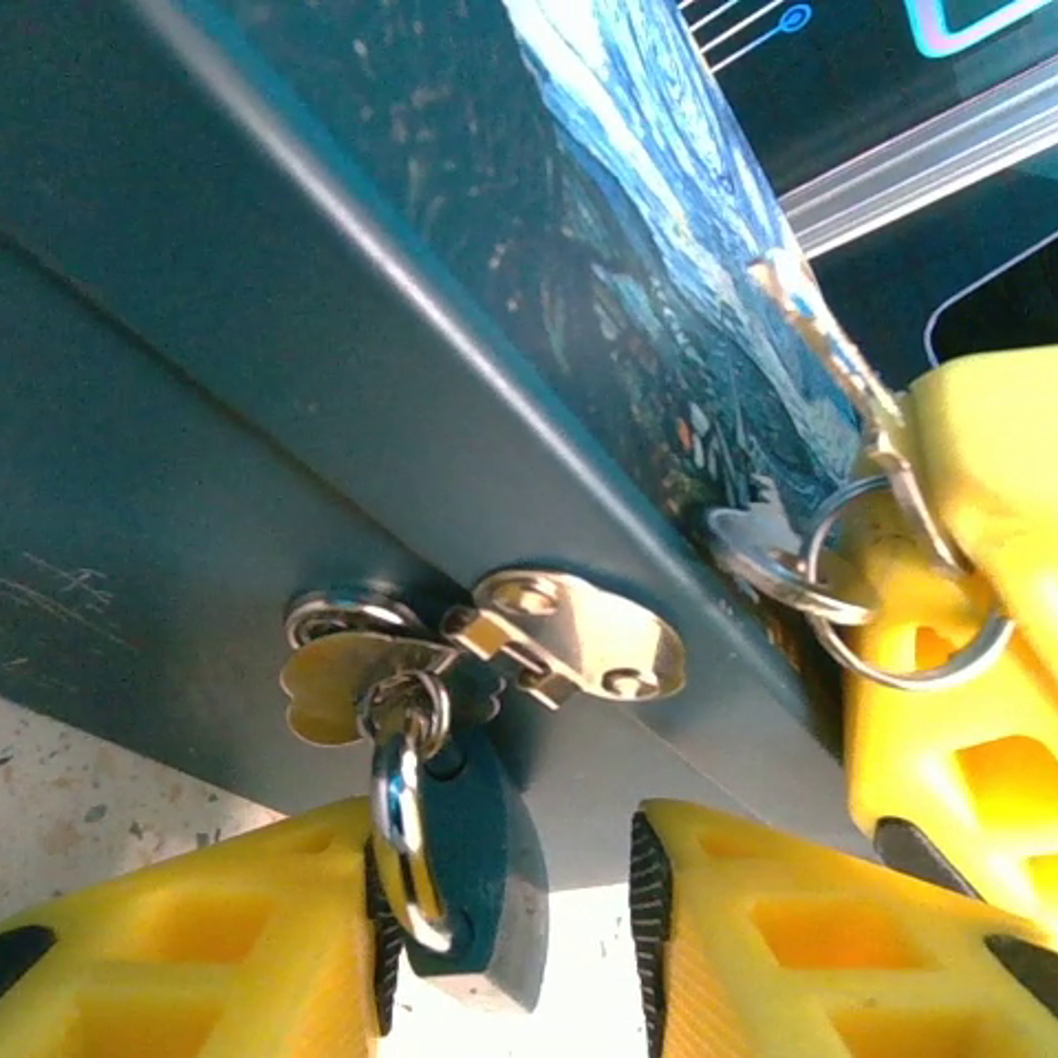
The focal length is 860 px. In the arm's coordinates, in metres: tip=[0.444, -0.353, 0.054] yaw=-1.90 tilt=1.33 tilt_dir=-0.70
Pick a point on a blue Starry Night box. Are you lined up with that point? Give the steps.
Blue Starry Night box: pixel (243, 331)
Where the gripper would land if lowered vertically: (516, 843)
Gap right in the image ≈ -0.062 m
Gap up in the image ≈ 0.007 m
Image right, in the arm's axes = (cos(yaw), sin(yaw)) = (cos(-1.90), sin(-1.90)) = (-0.323, -0.946)
Image up, in the arm's axes = (-sin(yaw), cos(yaw)) = (0.946, -0.323)
Move = gap right · image right + gap up · image up = -0.062 · (-0.323, -0.946) + 0.007 · (0.946, -0.323) = (0.027, 0.056) m
New position = tip + move = (0.444, -0.353) + (0.027, 0.056) = (0.471, -0.297) m
Length of the move = √(0.027² + 0.056²) = 0.062 m
Lined up (within 0.02 m)? 0.062 ≥ 0.02, so no
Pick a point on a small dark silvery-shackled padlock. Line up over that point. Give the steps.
Small dark silvery-shackled padlock: pixel (472, 871)
Where the gripper would land if lowered vertically: (516, 843)
Gap right in the image ≈ -0.010 m
Gap up in the image ≈ -0.005 m
Image right, in the arm's axes = (cos(yaw), sin(yaw)) = (cos(-1.90), sin(-1.90)) = (-0.323, -0.946)
Image up, in the arm's axes = (-sin(yaw), cos(yaw)) = (0.946, -0.323)
Move = gap right · image right + gap up · image up = -0.010 · (-0.323, -0.946) + (-0.005) · (0.946, -0.323) = (-0.001, 0.011) m
New position = tip + move = (0.444, -0.353) + (-0.001, 0.011) = (0.443, -0.342) m
Length of the move = √((-0.001)² + 0.011²) = 0.011 m
Lined up before moving (within 0.02 m)? 0.011 < 0.02, so yes
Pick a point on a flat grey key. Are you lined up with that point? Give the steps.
Flat grey key: pixel (752, 545)
Where the gripper would land if lowered vertically: (516, 843)
Gap right in the image ≈ -0.024 m, after correcting for the viewing angle (in raw pixels, the point is right of the landing spot)
Gap up in the image ≈ 0.011 m
Image right, in the arm's axes = (cos(yaw), sin(yaw)) = (cos(-1.90), sin(-1.90)) = (-0.323, -0.946)
Image up, in the arm's axes = (-sin(yaw), cos(yaw)) = (0.946, -0.323)
Move = gap right · image right + gap up · image up = -0.024 · (-0.323, -0.946) + 0.011 · (0.946, -0.323) = (0.018, 0.019) m
New position = tip + move = (0.444, -0.353) + (0.018, 0.019) = (0.462, -0.334) m
Length of the move = √(0.018² + 0.019²) = 0.026 m
Lined up (within 0.02 m)? 0.026 ≥ 0.02, so no
